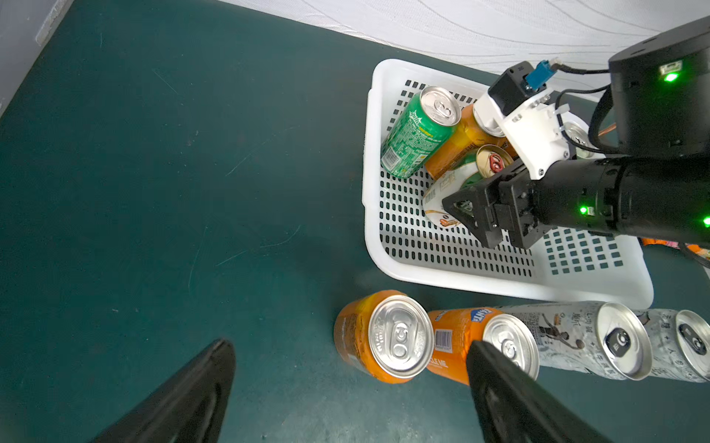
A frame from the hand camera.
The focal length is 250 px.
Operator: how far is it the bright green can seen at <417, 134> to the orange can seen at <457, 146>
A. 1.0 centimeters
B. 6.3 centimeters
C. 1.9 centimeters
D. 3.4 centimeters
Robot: B
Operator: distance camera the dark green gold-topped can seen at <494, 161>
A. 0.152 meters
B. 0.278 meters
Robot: B
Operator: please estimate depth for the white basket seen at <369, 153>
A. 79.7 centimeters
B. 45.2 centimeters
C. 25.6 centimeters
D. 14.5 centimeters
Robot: C
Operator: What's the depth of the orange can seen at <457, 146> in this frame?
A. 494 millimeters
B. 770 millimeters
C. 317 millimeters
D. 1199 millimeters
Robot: C
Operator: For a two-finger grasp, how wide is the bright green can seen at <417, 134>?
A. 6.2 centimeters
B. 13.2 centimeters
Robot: A
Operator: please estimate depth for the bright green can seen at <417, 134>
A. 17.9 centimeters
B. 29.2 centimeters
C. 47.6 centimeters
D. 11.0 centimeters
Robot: B
